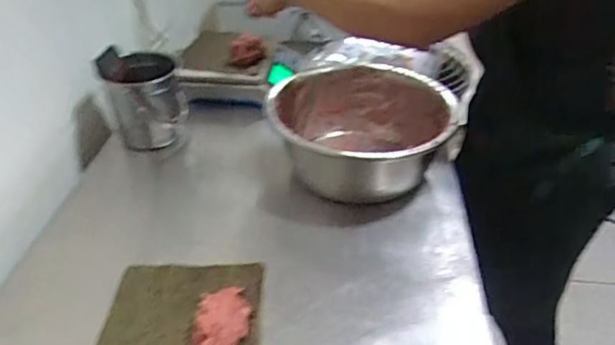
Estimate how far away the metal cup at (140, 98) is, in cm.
93.3
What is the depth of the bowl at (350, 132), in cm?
84.1
